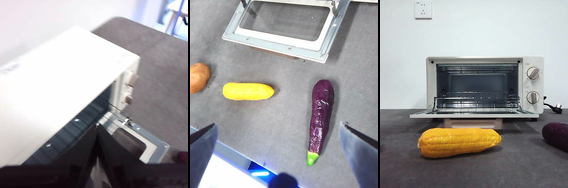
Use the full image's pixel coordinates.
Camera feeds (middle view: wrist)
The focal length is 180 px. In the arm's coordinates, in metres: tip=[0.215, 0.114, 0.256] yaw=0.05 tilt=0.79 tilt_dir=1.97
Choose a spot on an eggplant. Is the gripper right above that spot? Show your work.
Eggplant: pixel (321, 118)
Where the gripper would land: (320, 148)
Offset right in the picture ~ 0.010 m
Offset up in the picture ~ 0.051 m
Picture right, in the arm's axes = (cos(yaw), sin(yaw)) = (cos(0.05), sin(0.05)) = (0.999, 0.050)
Picture up, in the arm's axes = (-sin(yaw), cos(yaw)) = (-0.050, 0.999)
Move = offset right * picture right + offset up * picture up = 0.010 * (0.999, 0.050) + 0.051 * (-0.050, 0.999) = (0.007, 0.051) m
Target = tip + move = (0.215, 0.114) + (0.007, 0.051) = (0.222, 0.165) m
Length of the move = sqrt(0.007**2 + 0.051**2) = 0.051 m
Lined up (within 0.02 m)? 0.051 >= 0.02, so no
